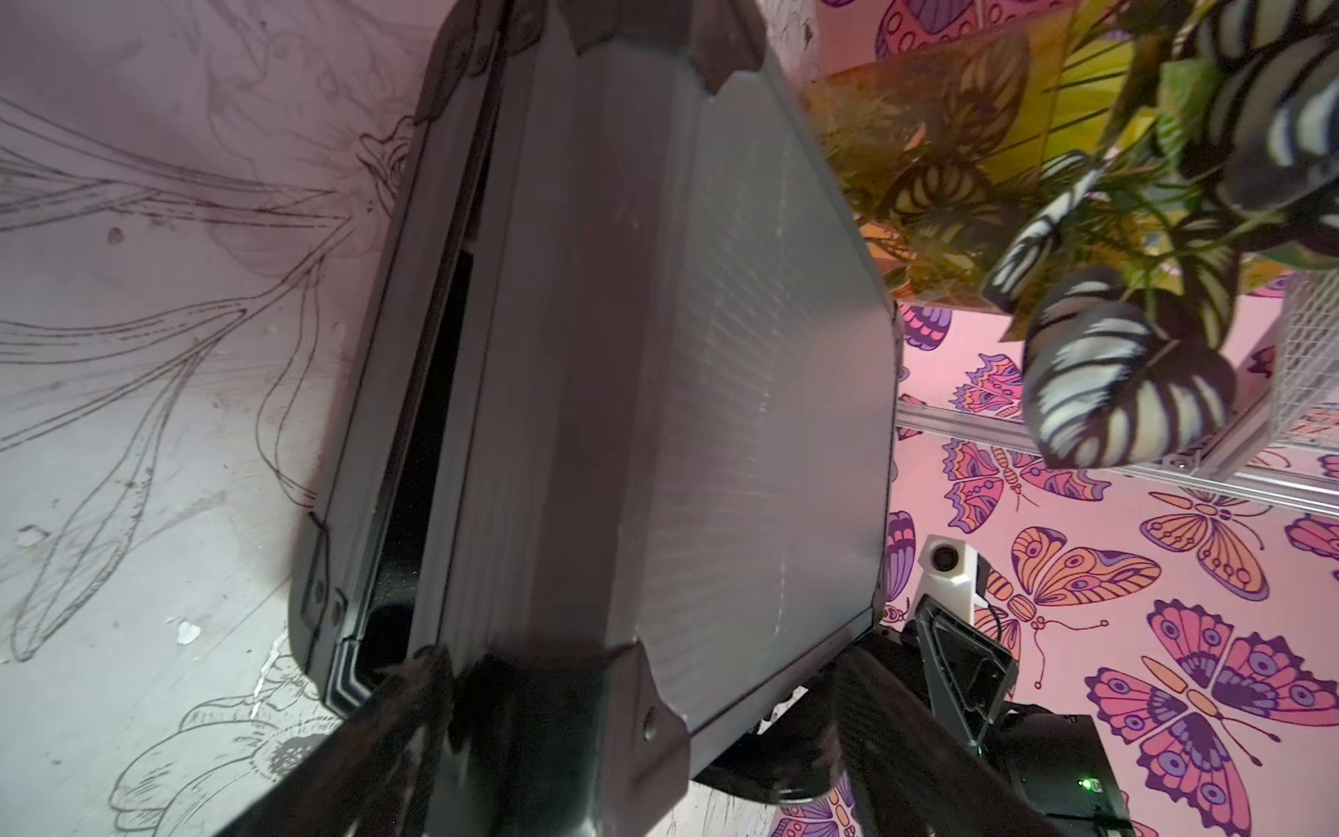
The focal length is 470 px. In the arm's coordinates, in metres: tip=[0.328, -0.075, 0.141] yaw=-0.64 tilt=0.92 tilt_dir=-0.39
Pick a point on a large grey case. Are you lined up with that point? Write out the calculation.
Large grey case: pixel (657, 184)
Spot straight below the gripper: (645, 673)
Gap right in the image ≈ 0.024 m
Gap up in the image ≈ 0.090 m
Image right, in the arm's axes = (cos(yaw), sin(yaw)) = (cos(-0.64), sin(-0.64)) = (0.802, -0.597)
Image up, in the arm's axes = (-sin(yaw), cos(yaw)) = (0.597, 0.802)
Move = gap right × image right + gap up × image up = 0.024 × (0.802, -0.597) + 0.090 × (0.597, 0.802) = (0.073, 0.058) m
New position = tip + move = (0.328, -0.075) + (0.073, 0.058) = (0.401, -0.017) m
Distance to move = √(0.073² + 0.058²) = 0.093 m
Lined up (within 0.02 m)? 0.093 ≥ 0.02, so no
